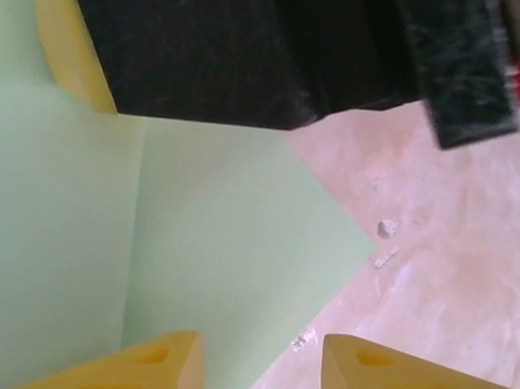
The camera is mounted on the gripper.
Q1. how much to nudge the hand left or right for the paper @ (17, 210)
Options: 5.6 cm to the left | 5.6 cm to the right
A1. 5.6 cm to the left

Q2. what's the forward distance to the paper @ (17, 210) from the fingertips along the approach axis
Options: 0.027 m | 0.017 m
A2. 0.027 m

